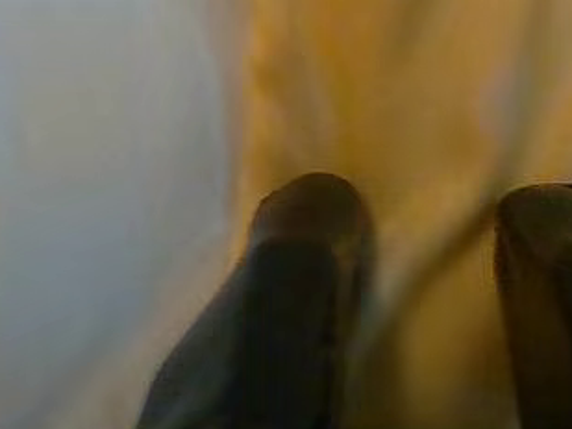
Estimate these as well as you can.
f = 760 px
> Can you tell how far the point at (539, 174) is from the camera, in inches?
About 3.9 inches from the camera.
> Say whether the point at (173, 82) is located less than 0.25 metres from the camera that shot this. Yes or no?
Yes
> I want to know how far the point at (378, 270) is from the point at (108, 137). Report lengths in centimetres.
Approximately 4.0 centimetres.
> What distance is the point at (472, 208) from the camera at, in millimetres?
Looks like 100 millimetres.
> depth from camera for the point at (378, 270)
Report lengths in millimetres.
Roughly 102 millimetres.
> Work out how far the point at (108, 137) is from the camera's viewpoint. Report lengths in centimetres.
It's about 10.1 centimetres away.
